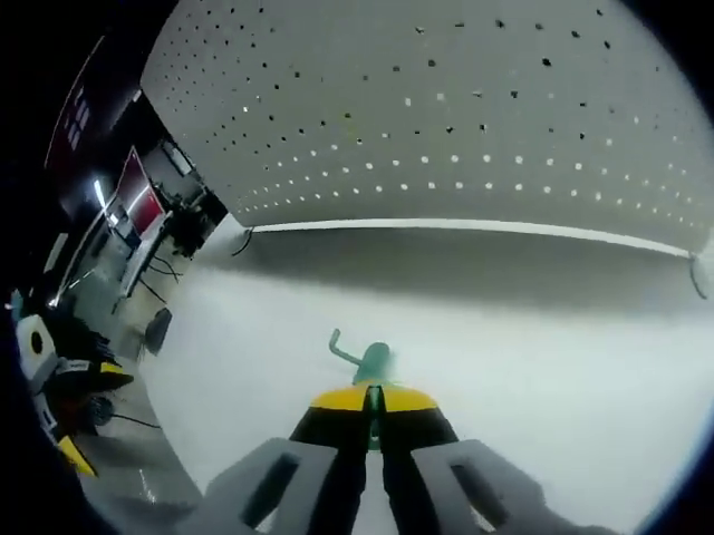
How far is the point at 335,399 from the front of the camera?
0.280 ft

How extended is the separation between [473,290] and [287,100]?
0.747 feet

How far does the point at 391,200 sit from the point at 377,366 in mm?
153

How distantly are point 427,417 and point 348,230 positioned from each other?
0.764 feet

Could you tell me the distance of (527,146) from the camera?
0.12 meters

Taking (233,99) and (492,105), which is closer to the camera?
(492,105)

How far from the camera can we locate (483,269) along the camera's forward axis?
0.605 feet

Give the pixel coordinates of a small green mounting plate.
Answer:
(372,404)

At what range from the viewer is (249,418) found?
171 mm

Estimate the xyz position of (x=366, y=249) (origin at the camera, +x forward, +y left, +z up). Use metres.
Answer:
(0.248, 0.004, 0.026)

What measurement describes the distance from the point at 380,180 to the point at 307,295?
13.7cm

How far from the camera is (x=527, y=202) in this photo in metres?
0.16

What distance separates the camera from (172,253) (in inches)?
123.81

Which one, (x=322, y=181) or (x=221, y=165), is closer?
(x=322, y=181)

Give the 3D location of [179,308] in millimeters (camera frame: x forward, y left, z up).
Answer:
(350, 379, -68)

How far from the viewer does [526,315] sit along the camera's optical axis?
14.7 cm

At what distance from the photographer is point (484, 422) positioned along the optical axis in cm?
11.6

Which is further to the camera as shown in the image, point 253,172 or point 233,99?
point 253,172
